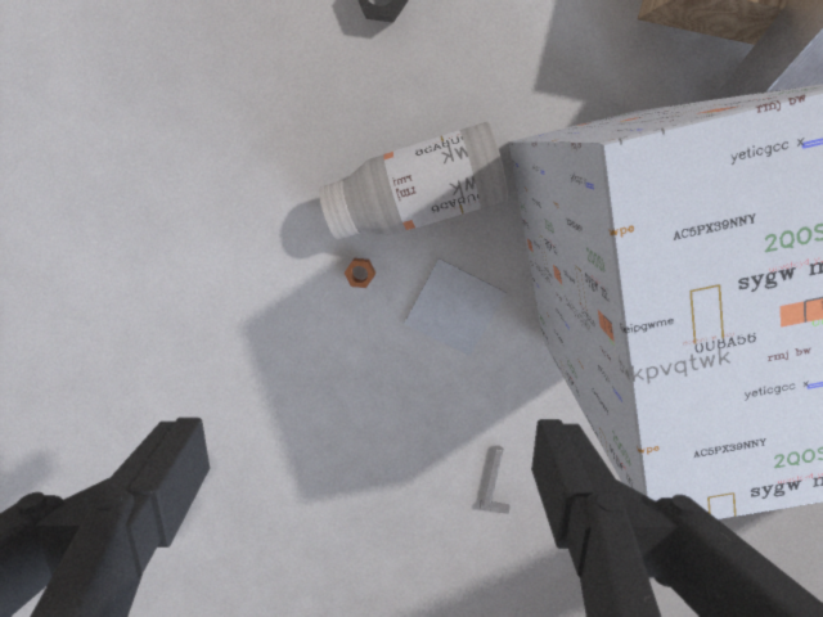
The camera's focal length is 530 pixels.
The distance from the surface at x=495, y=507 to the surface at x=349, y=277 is 188 mm.
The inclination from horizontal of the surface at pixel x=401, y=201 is 9 degrees.
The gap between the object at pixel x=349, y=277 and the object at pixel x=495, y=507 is 137 mm.
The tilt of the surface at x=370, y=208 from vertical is 66 degrees.
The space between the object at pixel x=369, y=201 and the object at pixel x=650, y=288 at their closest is 9 mm.
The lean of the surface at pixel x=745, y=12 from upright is 0 degrees.
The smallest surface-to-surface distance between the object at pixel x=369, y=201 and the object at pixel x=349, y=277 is 18 mm.
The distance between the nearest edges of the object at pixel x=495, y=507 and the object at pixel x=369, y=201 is 158 mm.
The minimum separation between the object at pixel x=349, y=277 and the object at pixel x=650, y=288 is 91 mm.
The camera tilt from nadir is 18 degrees.
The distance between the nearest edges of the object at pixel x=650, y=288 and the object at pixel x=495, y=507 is 78 mm.
